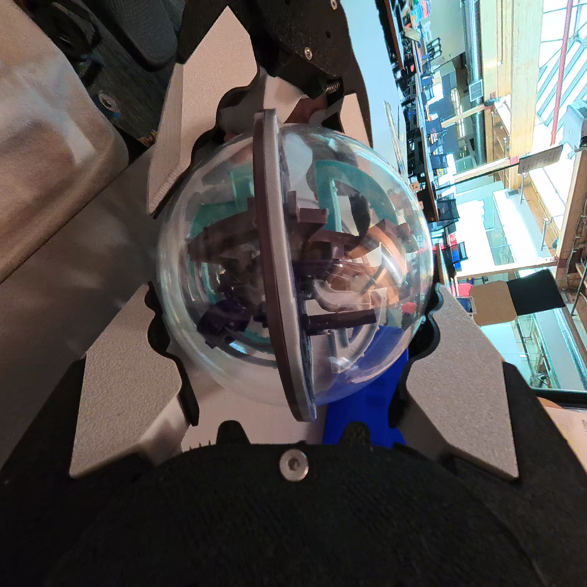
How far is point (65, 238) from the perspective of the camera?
131 millimetres

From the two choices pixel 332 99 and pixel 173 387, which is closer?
pixel 173 387

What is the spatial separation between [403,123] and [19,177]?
1.800 meters

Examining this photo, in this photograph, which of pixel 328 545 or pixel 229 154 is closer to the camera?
pixel 328 545

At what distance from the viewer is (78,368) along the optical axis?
2.91 inches

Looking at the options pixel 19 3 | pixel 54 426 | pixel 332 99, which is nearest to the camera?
pixel 54 426

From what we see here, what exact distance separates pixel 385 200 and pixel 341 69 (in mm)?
114

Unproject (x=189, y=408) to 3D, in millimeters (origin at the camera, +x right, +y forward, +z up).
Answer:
(-30, 71, -33)

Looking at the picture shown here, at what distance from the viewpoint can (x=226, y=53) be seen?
118 millimetres

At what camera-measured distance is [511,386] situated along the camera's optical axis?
70 millimetres

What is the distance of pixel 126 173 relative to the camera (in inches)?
6.30

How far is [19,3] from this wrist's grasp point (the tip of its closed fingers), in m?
0.843

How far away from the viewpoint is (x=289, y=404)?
89 mm

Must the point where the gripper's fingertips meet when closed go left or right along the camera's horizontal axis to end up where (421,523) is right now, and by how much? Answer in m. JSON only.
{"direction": "right", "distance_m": 0.022}

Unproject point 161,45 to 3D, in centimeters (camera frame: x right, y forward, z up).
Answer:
(-13.3, 24.8, 25.0)

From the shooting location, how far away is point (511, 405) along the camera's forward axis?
0.065m

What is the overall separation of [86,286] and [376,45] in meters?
1.369

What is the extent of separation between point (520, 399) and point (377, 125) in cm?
90.9

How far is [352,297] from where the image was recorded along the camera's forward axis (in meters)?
0.096

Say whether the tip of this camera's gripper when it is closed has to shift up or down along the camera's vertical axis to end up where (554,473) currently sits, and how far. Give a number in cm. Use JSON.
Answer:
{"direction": "down", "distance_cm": 5.2}

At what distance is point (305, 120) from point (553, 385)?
728.4 centimetres

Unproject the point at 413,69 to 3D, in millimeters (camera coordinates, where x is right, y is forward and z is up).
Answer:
(2276, 4683, 4258)

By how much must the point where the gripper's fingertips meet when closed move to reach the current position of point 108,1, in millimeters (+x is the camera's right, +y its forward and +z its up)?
(-154, 52, 228)

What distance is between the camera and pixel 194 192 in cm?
10.4

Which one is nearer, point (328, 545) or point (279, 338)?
point (328, 545)

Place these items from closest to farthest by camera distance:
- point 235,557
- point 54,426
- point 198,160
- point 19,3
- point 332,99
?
point 235,557
point 54,426
point 332,99
point 198,160
point 19,3

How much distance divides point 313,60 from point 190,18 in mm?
69
